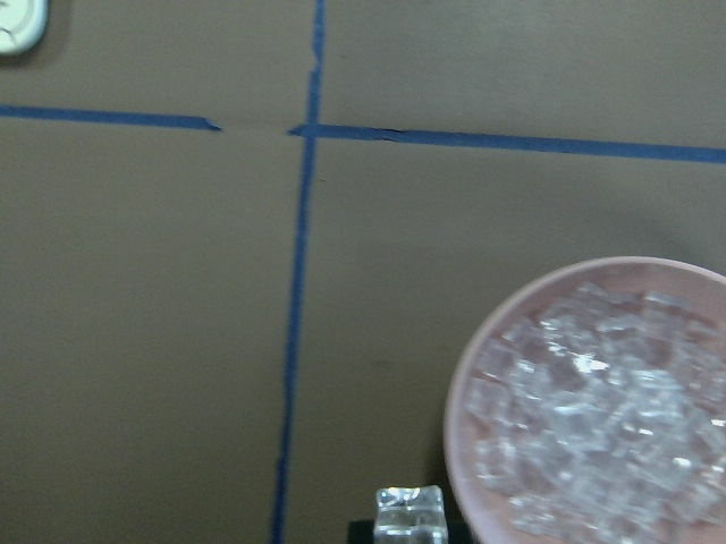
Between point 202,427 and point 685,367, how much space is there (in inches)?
13.51

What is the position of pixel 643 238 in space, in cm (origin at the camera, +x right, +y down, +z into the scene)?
(19.7, -2.2, 37.0)

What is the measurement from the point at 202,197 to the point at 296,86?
11.4cm

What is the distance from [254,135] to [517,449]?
29.6 centimetres

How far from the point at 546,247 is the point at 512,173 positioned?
5.9 cm

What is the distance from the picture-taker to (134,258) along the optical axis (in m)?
0.425

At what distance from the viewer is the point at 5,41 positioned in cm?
44.1

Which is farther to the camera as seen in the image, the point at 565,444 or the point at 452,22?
the point at 452,22

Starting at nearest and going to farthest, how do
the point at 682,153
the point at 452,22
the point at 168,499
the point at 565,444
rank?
the point at 565,444, the point at 682,153, the point at 452,22, the point at 168,499

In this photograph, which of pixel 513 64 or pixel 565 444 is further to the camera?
pixel 513 64

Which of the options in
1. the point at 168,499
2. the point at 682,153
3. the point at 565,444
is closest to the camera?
the point at 565,444

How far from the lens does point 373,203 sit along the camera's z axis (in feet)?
1.303

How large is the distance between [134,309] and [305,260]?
14.8cm

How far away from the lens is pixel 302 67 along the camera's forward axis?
0.407m

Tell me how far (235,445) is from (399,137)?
0.886ft

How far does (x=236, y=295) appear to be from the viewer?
41.2 cm

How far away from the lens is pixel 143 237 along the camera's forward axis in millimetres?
424

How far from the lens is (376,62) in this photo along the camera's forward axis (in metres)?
0.399

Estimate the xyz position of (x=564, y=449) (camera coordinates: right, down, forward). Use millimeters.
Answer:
(121, 108, 317)

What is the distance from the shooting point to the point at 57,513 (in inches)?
17.02

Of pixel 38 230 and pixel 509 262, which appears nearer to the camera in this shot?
pixel 509 262

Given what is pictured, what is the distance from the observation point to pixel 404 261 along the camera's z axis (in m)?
0.393

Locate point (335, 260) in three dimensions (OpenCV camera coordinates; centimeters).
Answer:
(-2.2, -0.8, 40.1)
